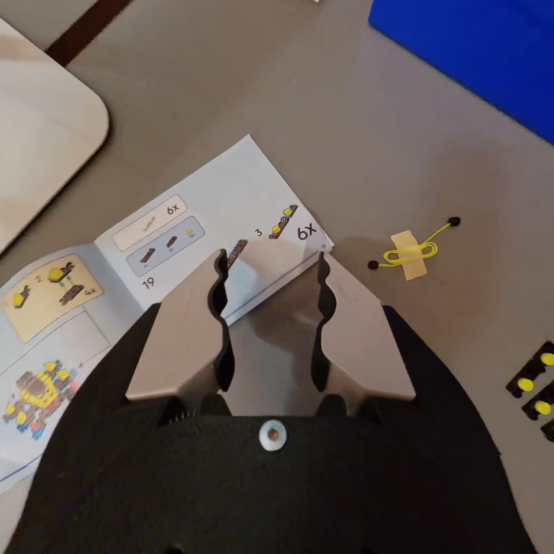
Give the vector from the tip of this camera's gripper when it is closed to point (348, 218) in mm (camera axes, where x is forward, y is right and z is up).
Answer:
(17, 52, 29)

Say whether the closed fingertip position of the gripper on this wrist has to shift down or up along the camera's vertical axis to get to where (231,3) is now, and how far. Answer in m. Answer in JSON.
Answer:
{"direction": "up", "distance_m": 0.198}

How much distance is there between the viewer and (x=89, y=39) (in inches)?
6.85

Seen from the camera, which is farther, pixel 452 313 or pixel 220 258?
pixel 452 313

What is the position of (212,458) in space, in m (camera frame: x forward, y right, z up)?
(0.047, -0.013, -0.036)

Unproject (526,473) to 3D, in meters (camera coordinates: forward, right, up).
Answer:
(0.159, 0.171, -0.134)

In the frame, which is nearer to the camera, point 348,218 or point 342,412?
point 342,412

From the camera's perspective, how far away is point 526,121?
174 mm

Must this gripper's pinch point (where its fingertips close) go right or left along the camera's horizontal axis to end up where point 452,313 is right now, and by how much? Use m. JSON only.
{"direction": "right", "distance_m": 0.126}

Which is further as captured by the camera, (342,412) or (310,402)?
(310,402)

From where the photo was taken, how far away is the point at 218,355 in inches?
2.82

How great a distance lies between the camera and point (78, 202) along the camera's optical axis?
0.540ft

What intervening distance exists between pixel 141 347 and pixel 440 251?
0.634 feet

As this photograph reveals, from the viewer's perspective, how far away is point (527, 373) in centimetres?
16.2

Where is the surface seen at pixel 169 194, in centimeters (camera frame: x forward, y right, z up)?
(16.4, -7.6, 5.9)

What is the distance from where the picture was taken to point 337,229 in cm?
16.9

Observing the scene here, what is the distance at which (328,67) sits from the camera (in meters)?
0.178

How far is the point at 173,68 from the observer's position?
17.5cm

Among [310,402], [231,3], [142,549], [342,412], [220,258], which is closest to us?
[142,549]

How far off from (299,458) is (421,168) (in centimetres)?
20.2

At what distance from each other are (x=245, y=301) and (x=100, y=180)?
5.32 inches

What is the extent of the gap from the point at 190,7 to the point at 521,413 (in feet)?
1.260

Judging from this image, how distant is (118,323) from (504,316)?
0.877 ft

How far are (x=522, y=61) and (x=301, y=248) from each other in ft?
0.596

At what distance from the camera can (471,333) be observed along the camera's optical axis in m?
0.166

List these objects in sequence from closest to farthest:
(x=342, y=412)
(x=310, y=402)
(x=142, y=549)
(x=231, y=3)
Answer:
(x=142, y=549)
(x=342, y=412)
(x=310, y=402)
(x=231, y=3)

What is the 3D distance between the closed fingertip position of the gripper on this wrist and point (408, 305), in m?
0.102
